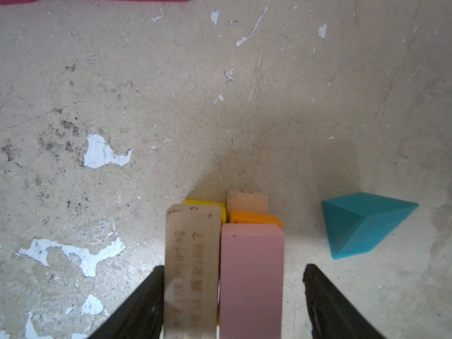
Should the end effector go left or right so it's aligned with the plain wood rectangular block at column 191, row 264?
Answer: left
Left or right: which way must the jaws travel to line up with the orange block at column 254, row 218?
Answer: right
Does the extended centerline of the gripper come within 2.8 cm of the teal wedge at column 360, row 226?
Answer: no
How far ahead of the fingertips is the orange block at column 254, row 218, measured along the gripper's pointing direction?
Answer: approximately 0.020 m
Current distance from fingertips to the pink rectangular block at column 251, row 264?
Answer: approximately 0.015 m
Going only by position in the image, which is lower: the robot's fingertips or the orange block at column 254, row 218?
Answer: the robot's fingertips
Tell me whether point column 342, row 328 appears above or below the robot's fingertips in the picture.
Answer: below
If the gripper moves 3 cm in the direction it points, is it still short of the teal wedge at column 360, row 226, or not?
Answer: no
